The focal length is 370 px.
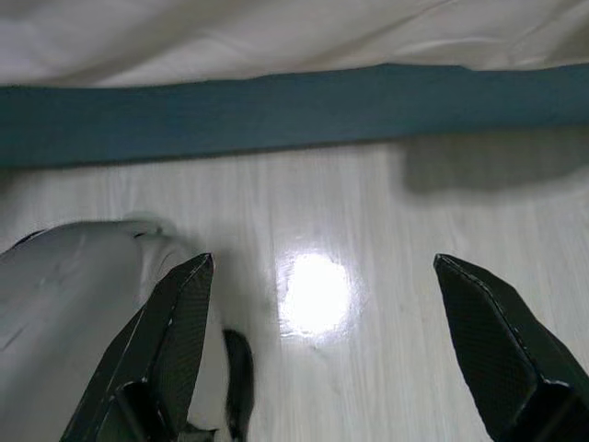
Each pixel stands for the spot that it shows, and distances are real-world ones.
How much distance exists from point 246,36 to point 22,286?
7.17 inches

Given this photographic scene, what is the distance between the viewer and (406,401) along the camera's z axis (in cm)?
50.4

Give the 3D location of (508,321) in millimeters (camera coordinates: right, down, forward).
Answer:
(44, 22, 77)

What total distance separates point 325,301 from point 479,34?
37.2cm

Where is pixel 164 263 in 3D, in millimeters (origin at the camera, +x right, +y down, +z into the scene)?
(-69, 25, 196)

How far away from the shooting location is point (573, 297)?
529mm

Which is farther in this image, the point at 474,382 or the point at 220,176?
the point at 220,176

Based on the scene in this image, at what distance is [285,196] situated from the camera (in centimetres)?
54.3

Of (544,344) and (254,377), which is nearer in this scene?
(544,344)

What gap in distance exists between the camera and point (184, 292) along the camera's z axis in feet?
0.292

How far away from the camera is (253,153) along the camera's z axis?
0.548m

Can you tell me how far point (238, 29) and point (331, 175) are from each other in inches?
13.41

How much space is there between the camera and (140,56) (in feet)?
0.764

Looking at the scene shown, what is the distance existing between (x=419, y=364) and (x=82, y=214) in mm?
511

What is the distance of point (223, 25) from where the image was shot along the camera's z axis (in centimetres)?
22.2

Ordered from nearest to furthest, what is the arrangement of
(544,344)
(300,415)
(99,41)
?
(544,344) < (99,41) < (300,415)

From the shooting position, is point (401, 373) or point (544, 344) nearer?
point (544, 344)

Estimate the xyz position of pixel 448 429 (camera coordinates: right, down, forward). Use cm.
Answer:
(20.9, 29.1, 50.3)

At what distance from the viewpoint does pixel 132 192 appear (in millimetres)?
524

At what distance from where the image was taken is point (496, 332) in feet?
0.259

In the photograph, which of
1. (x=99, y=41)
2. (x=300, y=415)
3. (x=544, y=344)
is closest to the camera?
(x=544, y=344)

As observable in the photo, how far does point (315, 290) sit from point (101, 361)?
461mm

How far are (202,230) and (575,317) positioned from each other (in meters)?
0.540
